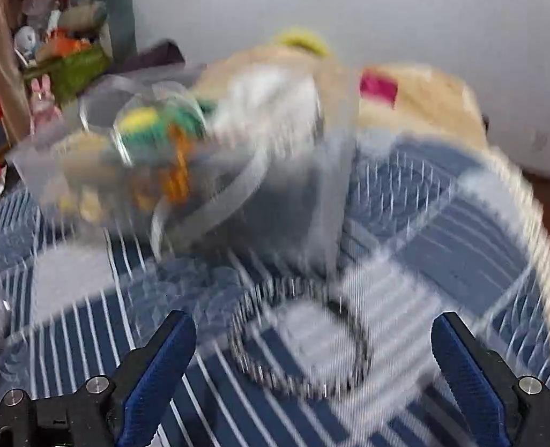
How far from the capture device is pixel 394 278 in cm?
17.1

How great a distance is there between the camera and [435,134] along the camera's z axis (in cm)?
57.3

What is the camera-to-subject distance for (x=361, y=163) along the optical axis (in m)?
0.251

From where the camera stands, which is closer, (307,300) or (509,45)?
(307,300)

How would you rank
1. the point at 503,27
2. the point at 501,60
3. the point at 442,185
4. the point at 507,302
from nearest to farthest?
the point at 507,302, the point at 442,185, the point at 503,27, the point at 501,60

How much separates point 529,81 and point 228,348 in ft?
5.646

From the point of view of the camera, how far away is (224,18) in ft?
4.495

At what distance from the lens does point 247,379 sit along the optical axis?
14.0 centimetres

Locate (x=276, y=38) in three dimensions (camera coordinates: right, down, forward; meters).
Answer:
(-0.014, -0.863, 1.383)

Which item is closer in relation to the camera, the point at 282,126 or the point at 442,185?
the point at 282,126

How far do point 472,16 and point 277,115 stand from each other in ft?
4.837

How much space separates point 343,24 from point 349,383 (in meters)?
1.506

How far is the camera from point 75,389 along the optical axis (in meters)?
0.140

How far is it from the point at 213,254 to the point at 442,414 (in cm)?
15.4

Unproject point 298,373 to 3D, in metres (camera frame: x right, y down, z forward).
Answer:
(0.009, 0.069, 0.141)

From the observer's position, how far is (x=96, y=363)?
0.499 feet

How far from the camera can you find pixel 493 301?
14.0 centimetres
